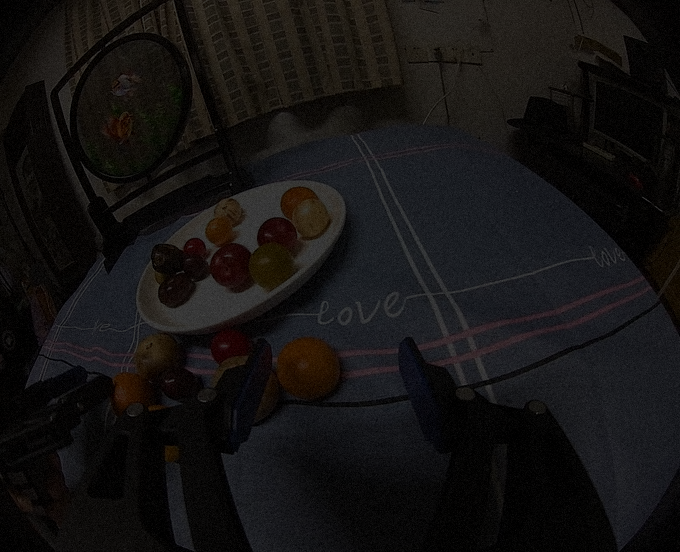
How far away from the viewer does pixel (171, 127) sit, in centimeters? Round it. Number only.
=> 33
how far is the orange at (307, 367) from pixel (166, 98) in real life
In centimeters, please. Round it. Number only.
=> 47
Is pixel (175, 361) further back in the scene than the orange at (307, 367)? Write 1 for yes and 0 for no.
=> 1
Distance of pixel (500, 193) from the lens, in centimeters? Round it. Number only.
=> 24
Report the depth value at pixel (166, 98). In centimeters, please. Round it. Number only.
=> 29
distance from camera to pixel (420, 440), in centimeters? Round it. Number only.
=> 11
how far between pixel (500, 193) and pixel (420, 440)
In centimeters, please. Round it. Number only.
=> 27
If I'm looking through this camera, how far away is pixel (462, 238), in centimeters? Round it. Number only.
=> 21
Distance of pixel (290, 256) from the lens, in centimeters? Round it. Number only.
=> 21
